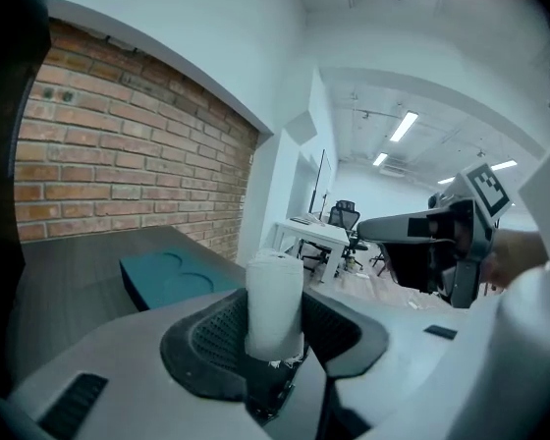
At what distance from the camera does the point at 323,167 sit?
2067 millimetres

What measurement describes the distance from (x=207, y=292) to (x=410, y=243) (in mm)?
283

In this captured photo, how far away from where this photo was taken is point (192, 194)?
2.300 ft

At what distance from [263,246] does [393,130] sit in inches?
164.01

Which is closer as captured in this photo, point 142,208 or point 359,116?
point 142,208

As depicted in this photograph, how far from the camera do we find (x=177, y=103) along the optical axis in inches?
18.31

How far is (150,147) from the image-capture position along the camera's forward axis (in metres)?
0.444

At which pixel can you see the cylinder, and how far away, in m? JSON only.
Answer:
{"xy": [274, 304], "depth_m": 0.089}

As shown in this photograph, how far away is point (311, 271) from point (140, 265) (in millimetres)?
2114

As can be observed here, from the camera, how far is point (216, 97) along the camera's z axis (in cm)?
61.8

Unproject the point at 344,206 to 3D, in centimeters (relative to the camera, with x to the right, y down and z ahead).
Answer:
(118.3, -22.3, 238.6)

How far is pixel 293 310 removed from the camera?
0.091 metres

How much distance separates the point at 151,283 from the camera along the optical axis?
7.57 inches

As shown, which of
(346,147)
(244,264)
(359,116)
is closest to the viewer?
(244,264)

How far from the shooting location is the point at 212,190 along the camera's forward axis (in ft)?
2.673

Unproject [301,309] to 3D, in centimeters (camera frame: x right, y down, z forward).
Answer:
(1.8, 6.2, 9.3)

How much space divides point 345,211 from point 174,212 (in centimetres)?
237.8

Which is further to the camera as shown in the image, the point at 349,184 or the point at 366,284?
the point at 349,184
